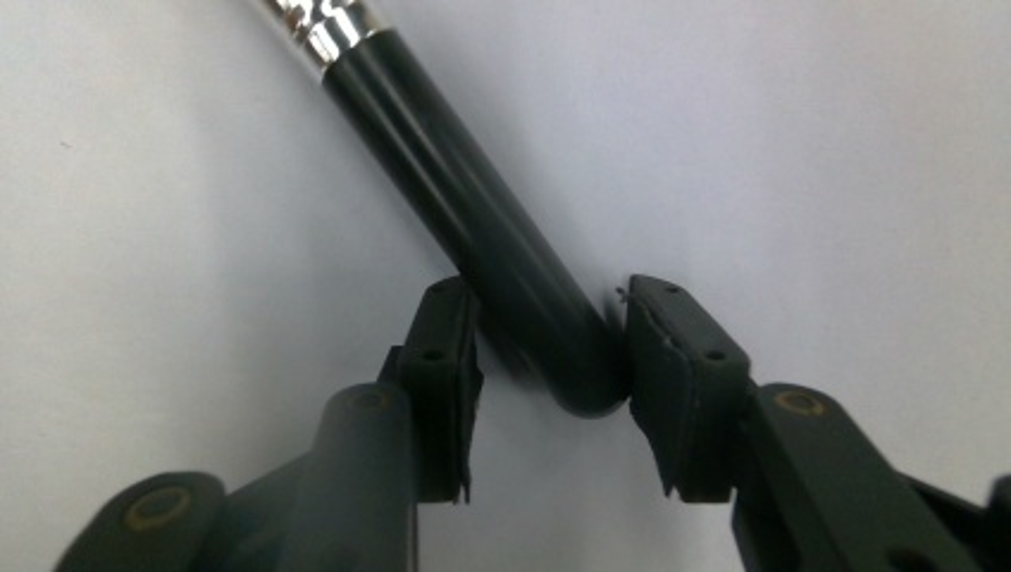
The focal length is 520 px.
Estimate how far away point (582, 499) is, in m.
0.12
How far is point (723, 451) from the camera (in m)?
0.07
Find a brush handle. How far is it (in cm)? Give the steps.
Position in the image: (478, 215)
Edges: (420, 217), (491, 165)
Size in the image = sqrt((491 - 420)^2 + (217 - 165)^2) = 88 px
True size: about 1.4 cm
Depth = focal length * true size / size in the image = 520 * 1.4 / 88 = 8.3 cm
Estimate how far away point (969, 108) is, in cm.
9.9
